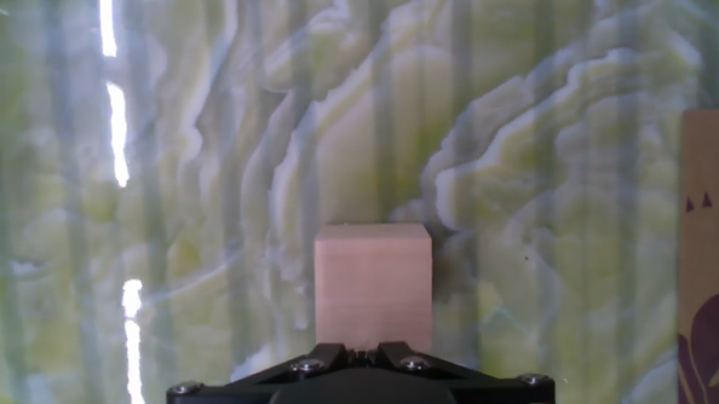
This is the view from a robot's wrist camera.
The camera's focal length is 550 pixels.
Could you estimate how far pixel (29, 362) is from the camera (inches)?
It's roughly 11.6 inches from the lens.
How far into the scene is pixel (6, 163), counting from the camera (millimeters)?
About 281 millimeters from the camera.
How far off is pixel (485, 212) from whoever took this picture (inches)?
10.9 inches.
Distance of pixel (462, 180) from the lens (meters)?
0.275 meters, roughly.
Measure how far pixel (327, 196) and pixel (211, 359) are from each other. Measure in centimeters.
10.7 centimeters or so.
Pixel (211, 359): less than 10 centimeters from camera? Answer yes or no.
no
